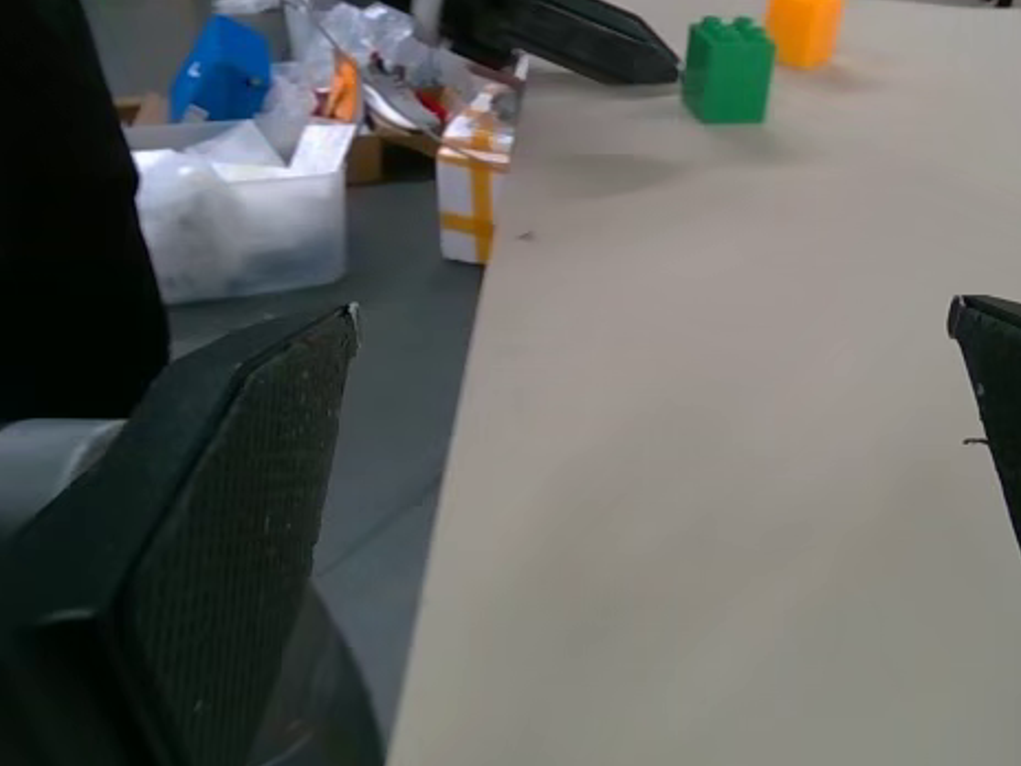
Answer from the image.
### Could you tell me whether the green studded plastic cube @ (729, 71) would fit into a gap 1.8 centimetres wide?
no

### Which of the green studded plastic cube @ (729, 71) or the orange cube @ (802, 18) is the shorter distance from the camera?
green studded plastic cube

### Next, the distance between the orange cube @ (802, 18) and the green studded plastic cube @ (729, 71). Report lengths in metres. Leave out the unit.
0.114

